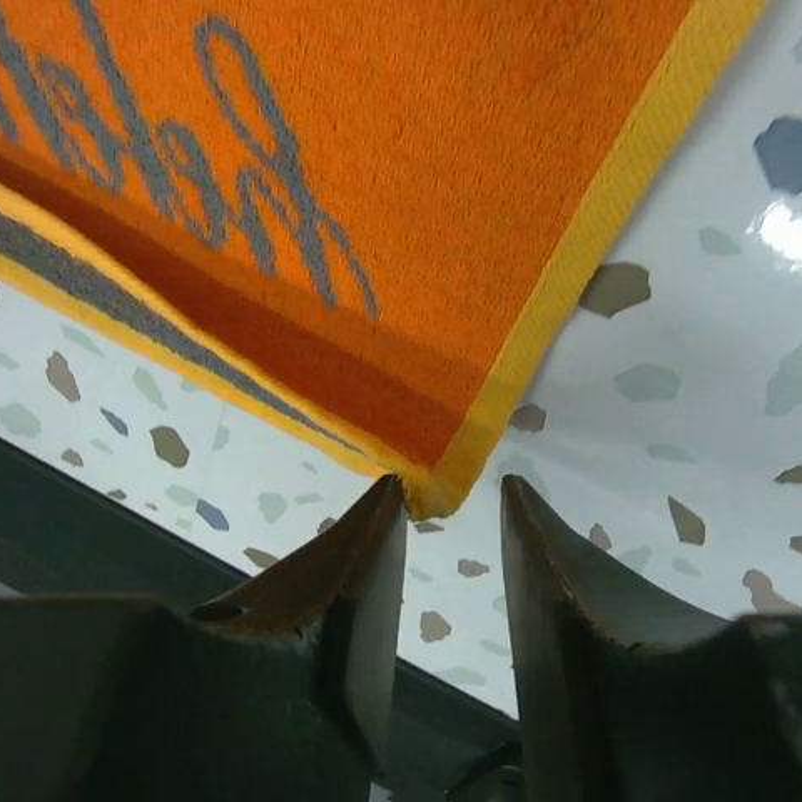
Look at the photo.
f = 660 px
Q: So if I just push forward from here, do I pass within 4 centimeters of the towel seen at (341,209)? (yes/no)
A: No
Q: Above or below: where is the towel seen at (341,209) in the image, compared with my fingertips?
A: Above
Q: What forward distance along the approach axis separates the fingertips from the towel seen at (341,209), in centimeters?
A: 3.8 centimeters
